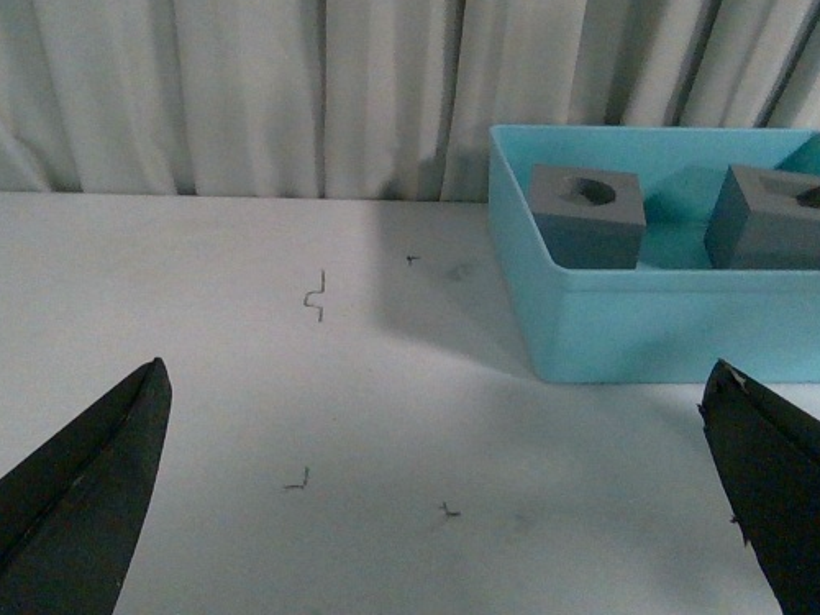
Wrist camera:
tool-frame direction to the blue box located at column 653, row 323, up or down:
down
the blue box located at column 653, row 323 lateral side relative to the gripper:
right
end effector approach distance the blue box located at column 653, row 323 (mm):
258
